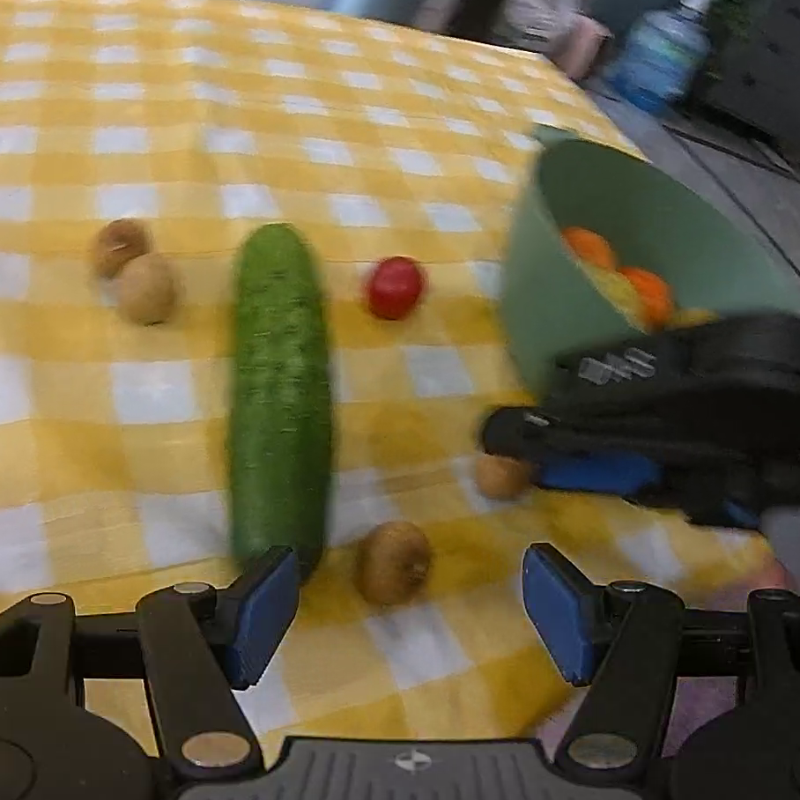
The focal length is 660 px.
On screen, must the cucumber move down or up to reach the red cherry tomato at (396, 281)?
1) up
2) down
1) up

Does the red cherry tomato at (396, 281) measure narrower than 4.7 cm?
1) No
2) Yes
2) Yes

For the cucumber to end up horizontally centred in the image, which way sideways does it need to move?
1) right
2) left
1) right

